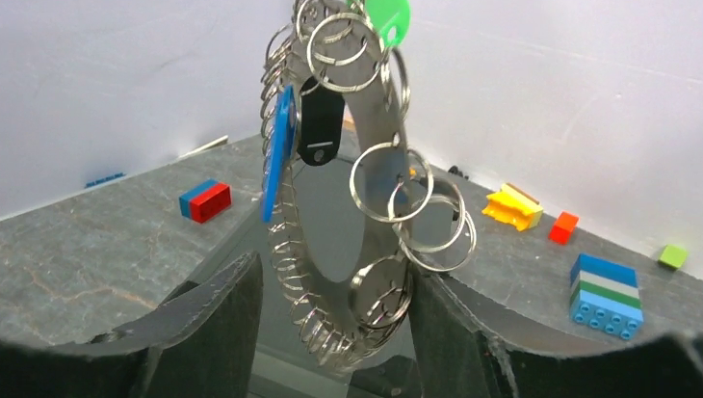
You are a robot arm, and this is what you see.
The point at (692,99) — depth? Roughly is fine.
The point at (692,99) sits about 54cm away.
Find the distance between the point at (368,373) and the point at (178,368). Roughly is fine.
About 24cm, straight-line.
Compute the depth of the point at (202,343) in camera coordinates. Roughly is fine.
Maybe 8cm.
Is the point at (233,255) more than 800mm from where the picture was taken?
nope
